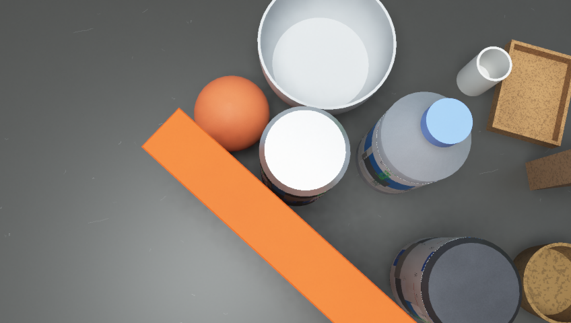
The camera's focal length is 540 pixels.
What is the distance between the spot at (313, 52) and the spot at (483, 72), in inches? 6.4
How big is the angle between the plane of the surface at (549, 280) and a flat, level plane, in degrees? 0
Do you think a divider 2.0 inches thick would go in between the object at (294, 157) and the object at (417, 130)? no
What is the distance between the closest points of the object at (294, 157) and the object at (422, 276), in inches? 3.4
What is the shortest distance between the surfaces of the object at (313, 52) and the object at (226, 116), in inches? 0.3
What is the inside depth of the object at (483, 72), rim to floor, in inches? 1.7
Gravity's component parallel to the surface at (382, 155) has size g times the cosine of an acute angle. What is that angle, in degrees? 1
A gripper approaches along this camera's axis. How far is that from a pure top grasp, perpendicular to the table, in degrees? 8
